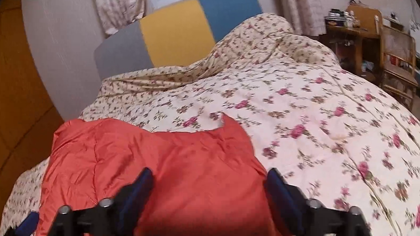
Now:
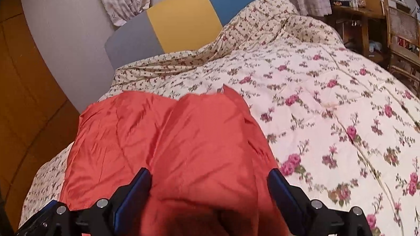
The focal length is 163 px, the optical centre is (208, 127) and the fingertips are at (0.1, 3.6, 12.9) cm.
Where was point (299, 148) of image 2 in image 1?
[309, 191]
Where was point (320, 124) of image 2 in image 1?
[330, 161]
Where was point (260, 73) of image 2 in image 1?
[258, 96]
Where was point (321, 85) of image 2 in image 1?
[327, 114]
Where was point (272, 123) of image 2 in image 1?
[277, 161]
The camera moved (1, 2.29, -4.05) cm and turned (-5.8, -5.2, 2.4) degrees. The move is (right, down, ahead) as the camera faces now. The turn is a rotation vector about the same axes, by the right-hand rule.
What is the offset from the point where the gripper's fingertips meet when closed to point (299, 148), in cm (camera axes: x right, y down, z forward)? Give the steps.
Same point in image 1: (309, 191)
Lens distortion: too large to triangulate
Depth ≈ 16.8 cm
Right of the camera ≈ 10.6 cm
Down from the camera ≈ 2.4 cm
From the fingertips = (right, down, depth) − fingertips = (10.6, 2.4, 16.8) − (0.1, 3.6, 12.9) = (10.5, -1.2, 3.9) cm
Would closing now pinch that exact spot? no
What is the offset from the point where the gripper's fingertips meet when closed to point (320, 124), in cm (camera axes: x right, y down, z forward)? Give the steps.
Same point in image 1: (330, 161)
Lens distortion: too large to triangulate
Depth ≈ 17.7 cm
Right of the camera ≈ 14.6 cm
Down from the camera ≈ -0.4 cm
From the fingertips = (right, down, depth) − fingertips = (14.6, -0.4, 17.7) − (0.1, 3.6, 12.9) = (14.5, -4.0, 4.8) cm
Would closing now pinch that exact spot? no
